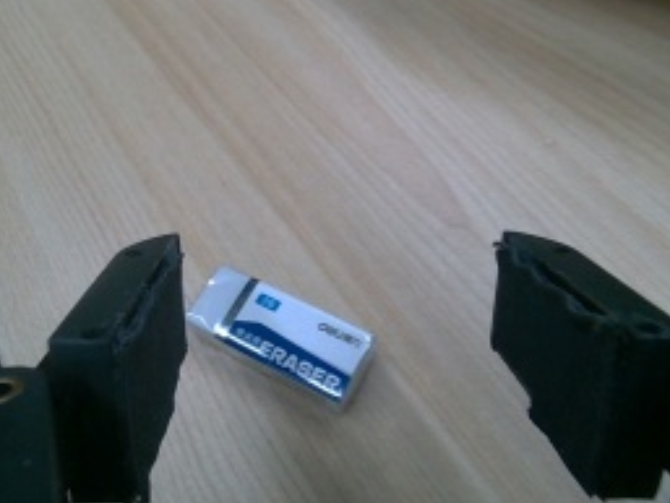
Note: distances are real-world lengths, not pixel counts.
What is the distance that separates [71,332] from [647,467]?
0.074 metres

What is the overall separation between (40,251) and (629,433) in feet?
0.489

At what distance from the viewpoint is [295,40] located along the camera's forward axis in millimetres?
195

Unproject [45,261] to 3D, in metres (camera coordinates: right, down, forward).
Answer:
(-0.083, 0.003, 0.156)

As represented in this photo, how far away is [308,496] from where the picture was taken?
123 millimetres

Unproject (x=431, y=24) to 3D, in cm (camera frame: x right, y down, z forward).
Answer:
(3.3, -7.8, 19.5)

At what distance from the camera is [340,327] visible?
13.0 centimetres

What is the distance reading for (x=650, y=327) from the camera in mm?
72

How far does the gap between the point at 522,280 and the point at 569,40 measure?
5.11 inches

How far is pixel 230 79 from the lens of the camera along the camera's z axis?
187 millimetres

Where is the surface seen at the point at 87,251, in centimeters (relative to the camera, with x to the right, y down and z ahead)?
(-7.1, 0.0, 15.7)

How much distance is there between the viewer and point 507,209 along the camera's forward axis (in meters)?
0.157

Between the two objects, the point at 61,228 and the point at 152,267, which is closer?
the point at 152,267

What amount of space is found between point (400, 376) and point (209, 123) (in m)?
0.099

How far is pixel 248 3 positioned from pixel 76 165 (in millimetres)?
89

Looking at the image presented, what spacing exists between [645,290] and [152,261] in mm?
119

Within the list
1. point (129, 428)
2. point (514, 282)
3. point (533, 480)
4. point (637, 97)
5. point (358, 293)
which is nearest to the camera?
point (129, 428)

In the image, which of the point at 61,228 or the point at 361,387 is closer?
the point at 361,387

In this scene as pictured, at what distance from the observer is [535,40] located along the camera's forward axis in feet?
0.619

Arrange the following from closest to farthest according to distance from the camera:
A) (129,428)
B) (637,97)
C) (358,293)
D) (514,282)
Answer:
(129,428)
(514,282)
(358,293)
(637,97)

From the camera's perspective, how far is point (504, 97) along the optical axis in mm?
177

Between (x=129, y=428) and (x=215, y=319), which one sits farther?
(x=215, y=319)

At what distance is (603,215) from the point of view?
15.5 centimetres
